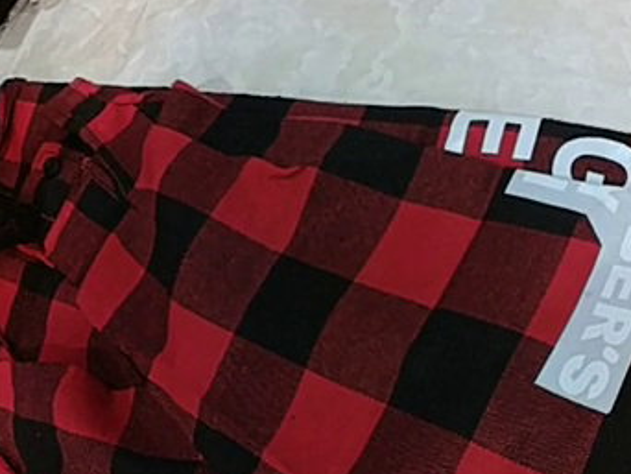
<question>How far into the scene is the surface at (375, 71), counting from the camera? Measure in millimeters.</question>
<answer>288 mm</answer>
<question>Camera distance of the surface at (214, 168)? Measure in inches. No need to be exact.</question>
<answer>12 in</answer>
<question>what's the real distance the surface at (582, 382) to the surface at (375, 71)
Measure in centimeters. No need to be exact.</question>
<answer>18 cm</answer>
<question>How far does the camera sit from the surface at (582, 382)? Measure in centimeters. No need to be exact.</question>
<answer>17 cm</answer>
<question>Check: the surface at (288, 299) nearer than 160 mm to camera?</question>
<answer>no</answer>
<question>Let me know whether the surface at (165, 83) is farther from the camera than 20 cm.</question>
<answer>yes</answer>
